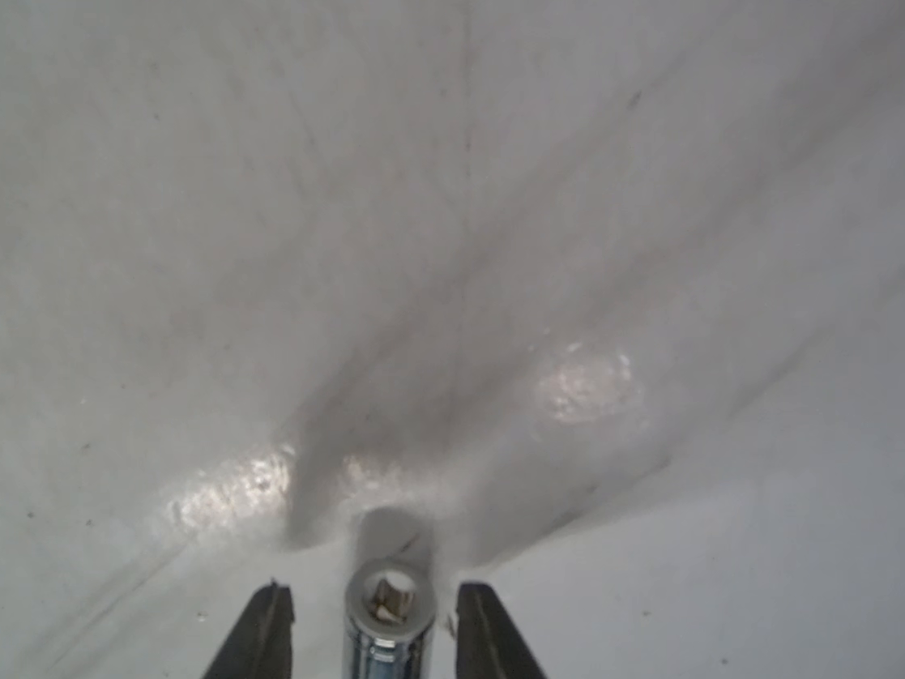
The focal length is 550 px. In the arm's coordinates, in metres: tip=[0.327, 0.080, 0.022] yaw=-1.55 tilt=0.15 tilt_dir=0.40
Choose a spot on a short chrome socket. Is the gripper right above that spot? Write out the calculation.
Short chrome socket: pixel (386, 646)
Where the gripper would land: (379, 615)
Gap right in the picture ≈ 0.002 m
Gap up in the picture ≈ -0.002 m
Picture right, in the arm's axes = (cos(yaw), sin(yaw)) = (cos(-1.55), sin(-1.55)) = (0.021, -1.000)
Picture up, in the arm's axes = (-sin(yaw), cos(yaw)) = (1.000, 0.021)
Move = gap right · picture right + gap up · picture up = 0.002 · (0.021, -1.000) + (-0.002) · (1.000, 0.021) = (-0.002, -0.002) m
New position = tip + move = (0.327, 0.080) + (-0.002, -0.002) = (0.325, 0.078) m
Distance to move = √((-0.002)² + (-0.002)²) = 0.003 m
Lined up (within 0.02 m)? 0.003 < 0.02, so yes
